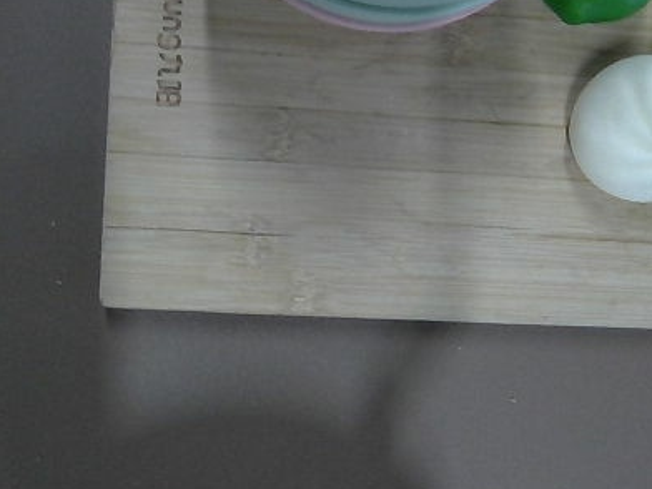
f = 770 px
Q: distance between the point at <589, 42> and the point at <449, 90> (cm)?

6.4 centimeters.

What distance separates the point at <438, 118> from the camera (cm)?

32.2 centimeters.

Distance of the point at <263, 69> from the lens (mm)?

313 millimeters.

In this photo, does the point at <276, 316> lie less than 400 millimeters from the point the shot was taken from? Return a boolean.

True

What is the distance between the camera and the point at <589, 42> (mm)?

325 millimeters.

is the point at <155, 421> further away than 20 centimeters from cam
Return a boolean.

True

